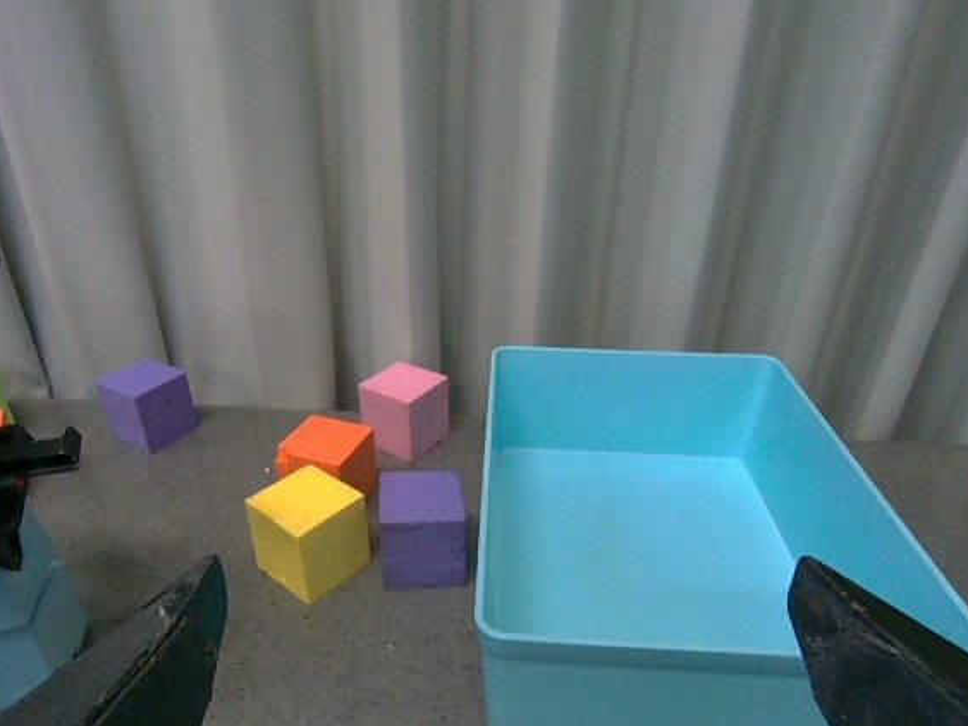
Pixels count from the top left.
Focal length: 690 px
- How long is a straight line from the fingertips to the yellow block seen at (x=308, y=520)? [millimetres]
- That's about 366 millimeters.
- how far do I still have to push forward to be even with the purple block seen at (x=423, y=516)
[millimetres]
- 287 millimeters ahead.
- distance left right from fingers to the purple block seen at (x=423, y=516)? [millimetres]
- About 18 millimeters to the left.
